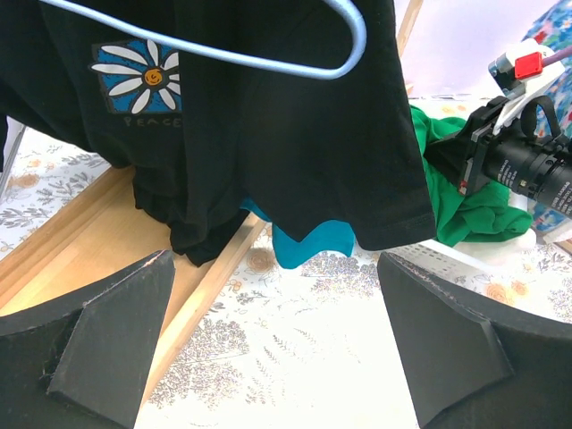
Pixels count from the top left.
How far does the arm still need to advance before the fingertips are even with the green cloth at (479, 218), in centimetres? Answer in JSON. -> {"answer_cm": 19.4}
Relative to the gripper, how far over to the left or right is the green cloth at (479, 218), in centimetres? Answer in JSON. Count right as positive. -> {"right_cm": 24.7}
